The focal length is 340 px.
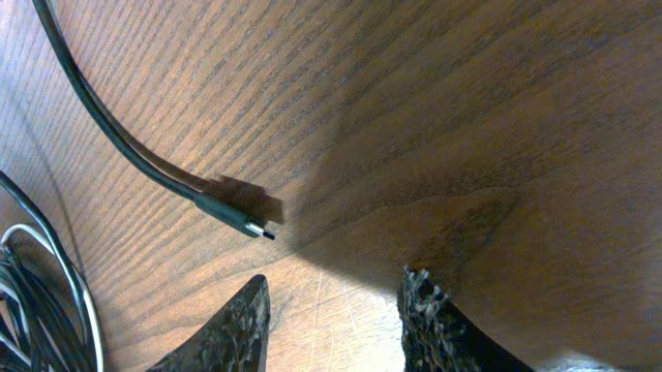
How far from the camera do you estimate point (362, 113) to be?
89mm

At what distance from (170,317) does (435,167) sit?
142 millimetres

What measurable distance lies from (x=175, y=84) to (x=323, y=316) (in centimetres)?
9.6

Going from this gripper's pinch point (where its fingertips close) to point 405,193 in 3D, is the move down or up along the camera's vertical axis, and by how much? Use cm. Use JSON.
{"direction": "up", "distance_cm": 3.2}

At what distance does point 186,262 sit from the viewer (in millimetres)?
141

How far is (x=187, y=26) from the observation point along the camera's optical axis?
0.360ft

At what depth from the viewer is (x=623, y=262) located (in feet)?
0.229

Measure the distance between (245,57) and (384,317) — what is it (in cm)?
9.0

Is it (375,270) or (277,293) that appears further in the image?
(277,293)

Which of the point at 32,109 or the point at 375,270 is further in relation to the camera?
the point at 32,109

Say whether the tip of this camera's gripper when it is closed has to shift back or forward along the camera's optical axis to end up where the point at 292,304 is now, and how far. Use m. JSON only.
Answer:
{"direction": "forward", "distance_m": 0.023}

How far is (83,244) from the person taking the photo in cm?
18.0

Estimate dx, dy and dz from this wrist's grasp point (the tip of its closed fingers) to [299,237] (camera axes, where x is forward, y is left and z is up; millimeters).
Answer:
(14, 9, 18)

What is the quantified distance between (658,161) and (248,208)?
10.5 cm

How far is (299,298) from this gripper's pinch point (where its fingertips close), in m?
0.023

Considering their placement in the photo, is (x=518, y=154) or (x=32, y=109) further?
(x=32, y=109)

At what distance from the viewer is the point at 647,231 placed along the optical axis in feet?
0.219

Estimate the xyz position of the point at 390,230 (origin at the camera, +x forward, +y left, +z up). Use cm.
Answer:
(9.3, -1.7, -1.3)

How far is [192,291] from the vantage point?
0.471 ft

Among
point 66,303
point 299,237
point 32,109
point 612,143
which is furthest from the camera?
point 66,303

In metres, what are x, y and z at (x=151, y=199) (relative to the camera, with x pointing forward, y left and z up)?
(0.141, 0.075, -0.006)

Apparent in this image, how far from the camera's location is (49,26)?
0.142m

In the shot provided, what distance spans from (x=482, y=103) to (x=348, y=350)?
0.086 m

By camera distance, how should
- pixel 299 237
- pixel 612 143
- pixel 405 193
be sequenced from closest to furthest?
pixel 612 143 < pixel 405 193 < pixel 299 237

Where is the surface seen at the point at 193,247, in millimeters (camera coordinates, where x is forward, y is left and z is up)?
(136, 54, -25)

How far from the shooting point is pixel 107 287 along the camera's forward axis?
0.179m

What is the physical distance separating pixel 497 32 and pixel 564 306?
6.4cm
